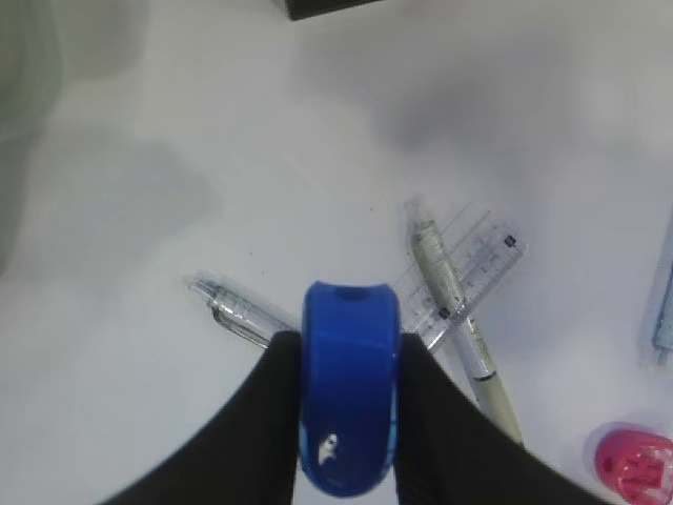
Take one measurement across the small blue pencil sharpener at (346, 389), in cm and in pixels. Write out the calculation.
True span ≈ 1.7 cm
Opposite edges: (302, 388), (396, 391)
Span in the image = sqrt((396 - 302)^2 + (391 - 388)^2) = 94 px
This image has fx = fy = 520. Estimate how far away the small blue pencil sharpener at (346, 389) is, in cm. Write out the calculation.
Depth = focal length * true span / span in the image = 520 * 1.7 / 94 = 9.4 cm
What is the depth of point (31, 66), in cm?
23.5
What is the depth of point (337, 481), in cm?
9.6
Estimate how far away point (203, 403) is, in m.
0.25
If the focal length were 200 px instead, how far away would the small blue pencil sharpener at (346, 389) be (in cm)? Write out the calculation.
Depth = focal length * true span / span in the image = 200 * 1.7 / 94 = 3.6 cm
